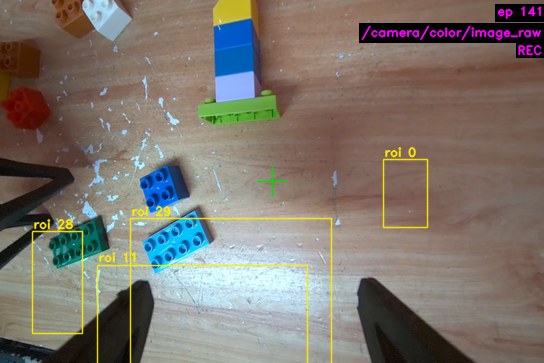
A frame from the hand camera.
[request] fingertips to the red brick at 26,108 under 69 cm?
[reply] yes
